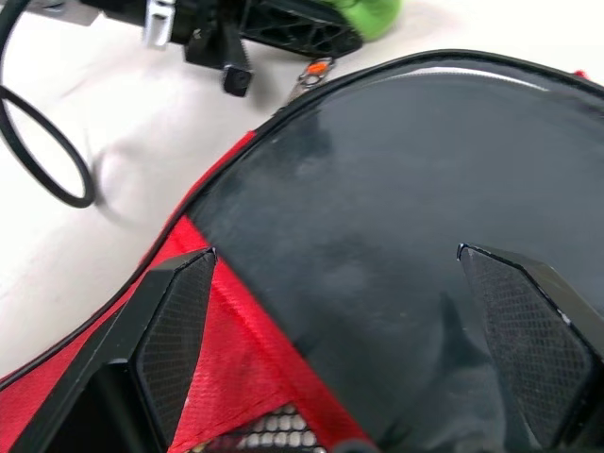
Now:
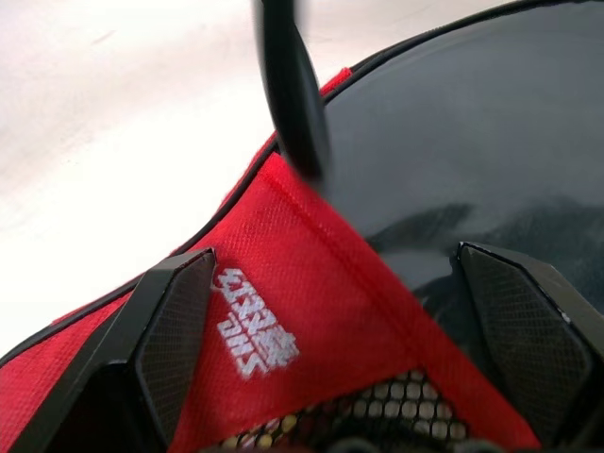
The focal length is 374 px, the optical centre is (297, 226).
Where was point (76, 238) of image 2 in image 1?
[45, 291]
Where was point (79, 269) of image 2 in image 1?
[45, 319]
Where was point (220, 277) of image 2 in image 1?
hidden
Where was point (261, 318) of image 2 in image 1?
hidden
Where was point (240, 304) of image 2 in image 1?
hidden
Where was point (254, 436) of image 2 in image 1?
out of view
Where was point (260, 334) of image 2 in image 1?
hidden
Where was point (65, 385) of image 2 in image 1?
on the gripper
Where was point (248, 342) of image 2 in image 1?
hidden
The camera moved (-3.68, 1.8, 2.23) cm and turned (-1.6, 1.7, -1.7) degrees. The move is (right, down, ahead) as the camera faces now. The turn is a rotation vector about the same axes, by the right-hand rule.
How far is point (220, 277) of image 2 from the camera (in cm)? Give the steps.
Same point in image 1: hidden, so can't triangulate
Depth ≈ 10.3 cm
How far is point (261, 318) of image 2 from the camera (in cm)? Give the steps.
Same point in image 1: hidden, so can't triangulate
Depth ≈ 9.6 cm
